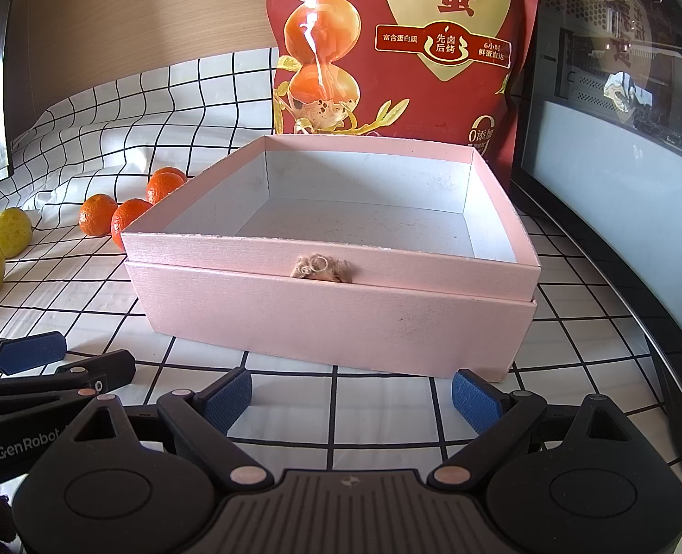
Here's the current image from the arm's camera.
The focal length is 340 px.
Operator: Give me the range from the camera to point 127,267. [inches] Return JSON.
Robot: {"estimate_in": 6.2}
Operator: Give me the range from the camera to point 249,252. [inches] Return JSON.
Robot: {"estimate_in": 5.5}
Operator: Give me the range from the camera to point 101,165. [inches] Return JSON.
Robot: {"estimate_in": 14.3}
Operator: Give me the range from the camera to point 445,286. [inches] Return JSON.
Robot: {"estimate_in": 5.2}
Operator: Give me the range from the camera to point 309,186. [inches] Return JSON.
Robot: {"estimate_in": 12.5}
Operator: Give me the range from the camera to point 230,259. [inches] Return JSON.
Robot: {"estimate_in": 5.7}
